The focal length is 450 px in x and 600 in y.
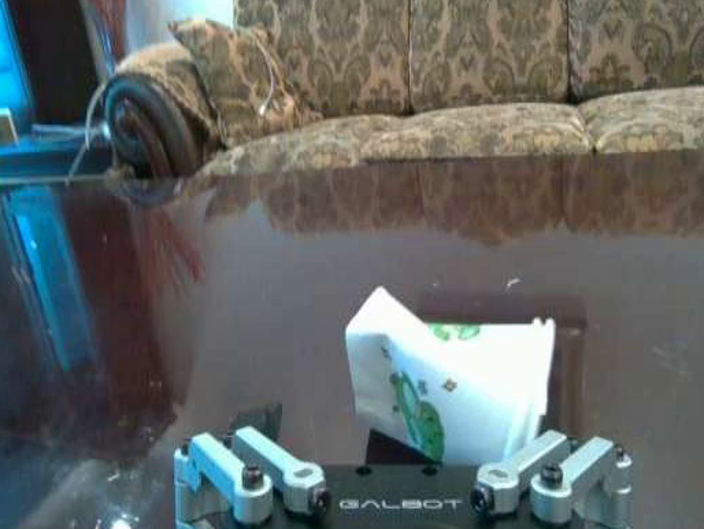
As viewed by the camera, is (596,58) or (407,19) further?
(407,19)

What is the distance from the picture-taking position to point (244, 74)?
1.454 m

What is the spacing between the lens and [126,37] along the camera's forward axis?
2.251m

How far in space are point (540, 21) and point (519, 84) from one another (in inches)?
6.13

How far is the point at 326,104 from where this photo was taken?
1.671 m

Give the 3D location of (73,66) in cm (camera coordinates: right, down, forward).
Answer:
(-147.9, -78.8, 239.0)

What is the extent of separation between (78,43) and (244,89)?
1.561 metres

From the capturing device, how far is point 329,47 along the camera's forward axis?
1655 mm

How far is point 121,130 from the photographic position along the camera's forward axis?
140.2 centimetres

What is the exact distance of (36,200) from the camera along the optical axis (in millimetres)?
909

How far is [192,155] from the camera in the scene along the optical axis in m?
1.357

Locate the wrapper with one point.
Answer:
[455, 377]

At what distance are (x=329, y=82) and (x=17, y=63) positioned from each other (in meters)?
1.623

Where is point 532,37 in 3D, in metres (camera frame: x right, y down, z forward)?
(0.573, -0.541, 1.405)

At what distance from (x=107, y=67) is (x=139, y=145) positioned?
4.617 feet

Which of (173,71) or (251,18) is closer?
(173,71)

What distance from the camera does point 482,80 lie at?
1463 mm

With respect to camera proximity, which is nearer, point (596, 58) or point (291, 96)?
point (596, 58)
